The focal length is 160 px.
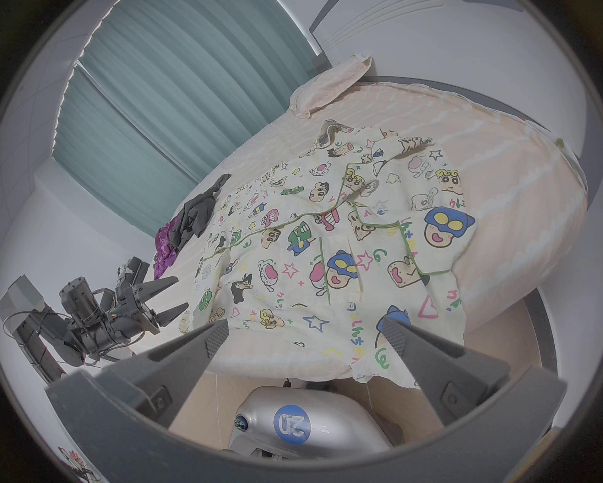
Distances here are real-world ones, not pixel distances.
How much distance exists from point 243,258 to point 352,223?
217 millimetres

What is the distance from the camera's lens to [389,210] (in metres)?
0.182

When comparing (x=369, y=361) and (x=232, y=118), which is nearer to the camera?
(x=369, y=361)

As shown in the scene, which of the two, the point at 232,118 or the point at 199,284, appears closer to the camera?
the point at 199,284

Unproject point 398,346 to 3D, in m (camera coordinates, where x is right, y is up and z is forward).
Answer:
(0.055, -0.059, 0.074)

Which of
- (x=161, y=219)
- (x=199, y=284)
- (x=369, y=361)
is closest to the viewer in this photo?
(x=369, y=361)

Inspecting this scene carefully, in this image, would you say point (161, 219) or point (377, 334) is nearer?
point (377, 334)

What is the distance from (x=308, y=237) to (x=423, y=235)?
0.148 m

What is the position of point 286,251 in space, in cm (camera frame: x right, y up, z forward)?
(-2.3, -1.5, 25.2)

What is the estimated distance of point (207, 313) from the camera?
0.268m

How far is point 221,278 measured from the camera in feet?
1.033

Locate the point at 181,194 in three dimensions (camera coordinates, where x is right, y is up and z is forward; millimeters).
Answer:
(-1506, 588, 1707)

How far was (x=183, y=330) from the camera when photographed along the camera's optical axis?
0.290 meters

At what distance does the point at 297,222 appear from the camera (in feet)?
0.870

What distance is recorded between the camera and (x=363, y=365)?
0.129 m

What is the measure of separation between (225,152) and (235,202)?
54.72 inches

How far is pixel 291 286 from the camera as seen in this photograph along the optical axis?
21.7 centimetres

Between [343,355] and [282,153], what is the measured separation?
1.800ft

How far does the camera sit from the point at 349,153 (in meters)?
0.295

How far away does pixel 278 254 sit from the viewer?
258 millimetres

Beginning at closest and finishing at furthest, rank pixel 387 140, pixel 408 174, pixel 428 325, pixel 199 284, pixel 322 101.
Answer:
pixel 428 325 → pixel 408 174 → pixel 387 140 → pixel 199 284 → pixel 322 101

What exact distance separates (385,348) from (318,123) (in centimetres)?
64.9

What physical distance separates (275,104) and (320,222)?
5.158ft
